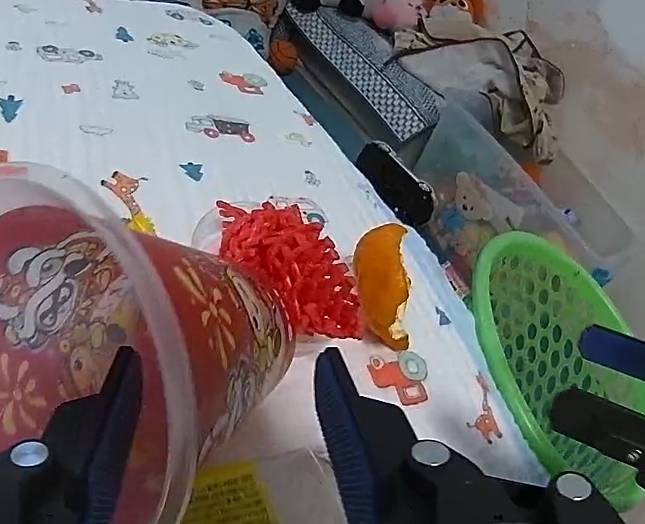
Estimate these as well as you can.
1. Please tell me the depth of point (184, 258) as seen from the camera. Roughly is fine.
11 cm.
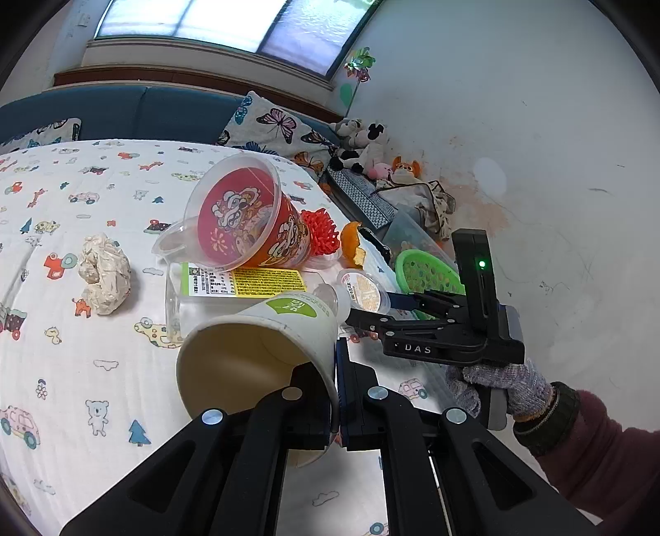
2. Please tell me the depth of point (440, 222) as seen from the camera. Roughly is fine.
103 cm.
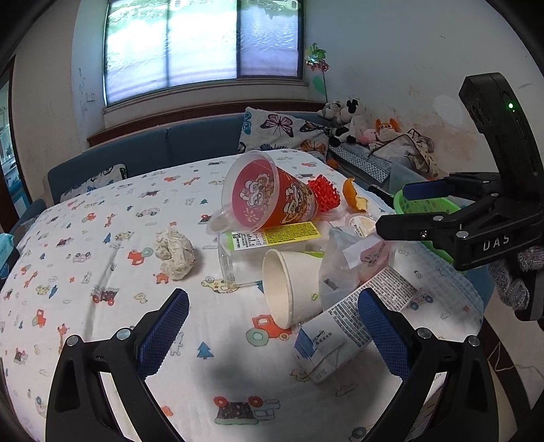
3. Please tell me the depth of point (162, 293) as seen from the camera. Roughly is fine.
22 cm.
